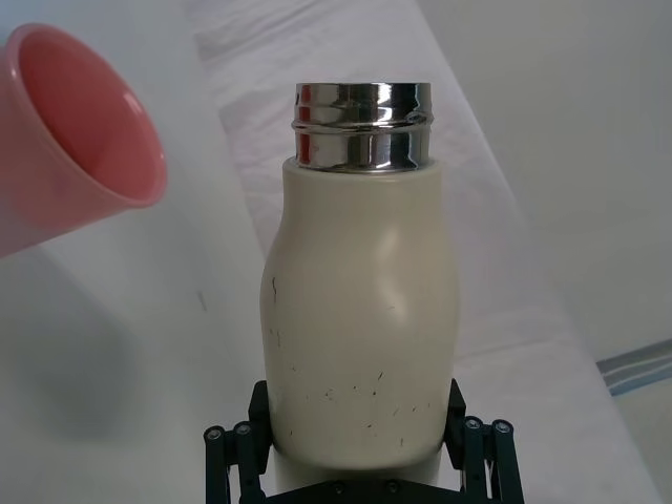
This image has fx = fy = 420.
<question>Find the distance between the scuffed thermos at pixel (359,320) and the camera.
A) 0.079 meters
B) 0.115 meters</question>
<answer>B</answer>
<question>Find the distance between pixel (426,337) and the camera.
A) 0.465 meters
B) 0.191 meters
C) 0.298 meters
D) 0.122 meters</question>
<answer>D</answer>
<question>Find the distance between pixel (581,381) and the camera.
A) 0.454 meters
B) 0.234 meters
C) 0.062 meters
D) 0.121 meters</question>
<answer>A</answer>
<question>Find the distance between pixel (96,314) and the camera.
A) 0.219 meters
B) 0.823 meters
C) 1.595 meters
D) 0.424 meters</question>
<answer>A</answer>
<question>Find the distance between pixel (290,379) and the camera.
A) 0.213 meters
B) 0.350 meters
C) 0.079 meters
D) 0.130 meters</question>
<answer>D</answer>
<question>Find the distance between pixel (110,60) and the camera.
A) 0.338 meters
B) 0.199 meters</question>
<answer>A</answer>
